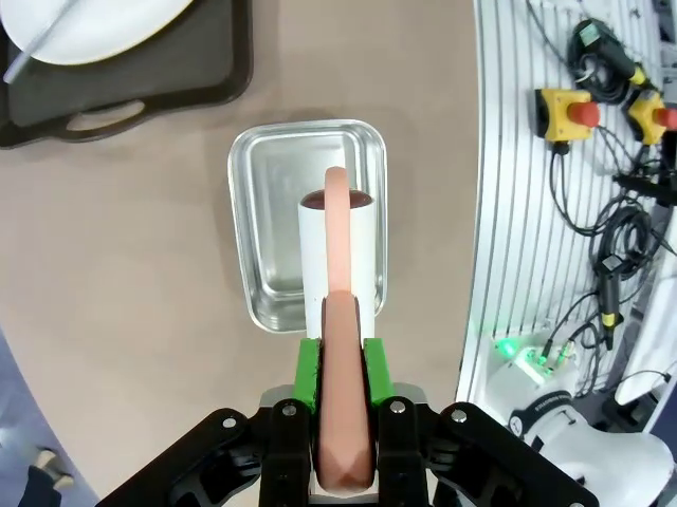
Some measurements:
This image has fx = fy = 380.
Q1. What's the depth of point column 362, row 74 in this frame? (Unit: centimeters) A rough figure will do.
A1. about 33 centimeters

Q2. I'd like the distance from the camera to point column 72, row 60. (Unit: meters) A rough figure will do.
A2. about 0.25 meters

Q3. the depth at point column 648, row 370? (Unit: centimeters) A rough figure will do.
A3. about 74 centimeters

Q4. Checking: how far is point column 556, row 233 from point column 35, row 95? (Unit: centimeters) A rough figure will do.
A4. about 77 centimeters

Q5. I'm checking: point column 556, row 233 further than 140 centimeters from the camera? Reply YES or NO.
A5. NO

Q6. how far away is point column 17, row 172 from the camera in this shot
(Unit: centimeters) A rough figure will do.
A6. about 30 centimeters

